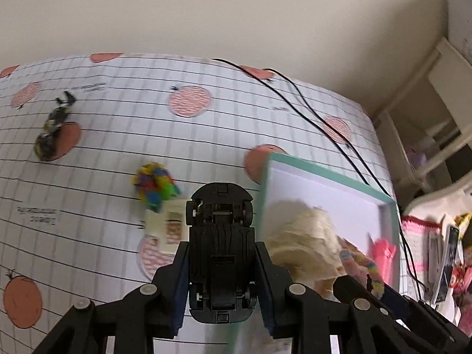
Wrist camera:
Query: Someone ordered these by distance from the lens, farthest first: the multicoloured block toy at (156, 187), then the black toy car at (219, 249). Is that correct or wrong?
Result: Correct.
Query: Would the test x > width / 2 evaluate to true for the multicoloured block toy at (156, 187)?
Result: No.
